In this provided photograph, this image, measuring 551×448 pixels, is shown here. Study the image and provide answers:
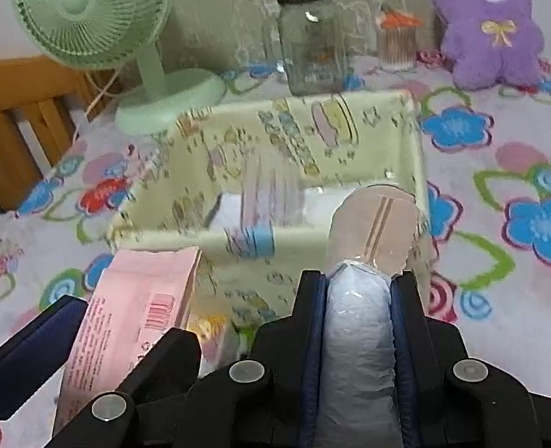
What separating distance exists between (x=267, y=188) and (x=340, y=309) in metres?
0.256

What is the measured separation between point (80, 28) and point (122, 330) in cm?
43.0

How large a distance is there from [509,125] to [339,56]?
0.738ft

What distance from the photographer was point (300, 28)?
0.487 meters

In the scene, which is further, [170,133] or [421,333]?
[170,133]

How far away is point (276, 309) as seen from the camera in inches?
11.13

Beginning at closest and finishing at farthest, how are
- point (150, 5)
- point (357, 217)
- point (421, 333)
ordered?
point (421, 333) < point (357, 217) < point (150, 5)

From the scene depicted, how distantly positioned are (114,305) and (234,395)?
8.2cm

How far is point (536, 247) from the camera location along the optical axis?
299 mm

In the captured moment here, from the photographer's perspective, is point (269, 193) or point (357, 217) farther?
point (269, 193)

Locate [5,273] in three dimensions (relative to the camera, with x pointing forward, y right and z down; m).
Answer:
(0.420, -0.296, 0.061)

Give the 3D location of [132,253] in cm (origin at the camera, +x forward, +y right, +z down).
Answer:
(16.1, -5.4, 1.2)

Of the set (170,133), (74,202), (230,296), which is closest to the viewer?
(230,296)

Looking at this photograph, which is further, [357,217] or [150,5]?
[150,5]

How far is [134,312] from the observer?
0.142 meters

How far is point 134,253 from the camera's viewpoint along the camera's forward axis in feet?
0.527

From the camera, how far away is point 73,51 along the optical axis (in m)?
0.469

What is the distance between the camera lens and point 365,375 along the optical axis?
0.093 meters

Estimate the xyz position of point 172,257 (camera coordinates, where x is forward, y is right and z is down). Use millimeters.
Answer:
(157, -37, 12)

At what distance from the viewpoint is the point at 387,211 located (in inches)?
4.78

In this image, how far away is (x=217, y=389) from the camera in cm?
7.8

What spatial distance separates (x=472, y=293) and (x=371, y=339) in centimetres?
22.1

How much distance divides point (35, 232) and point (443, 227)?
430 millimetres
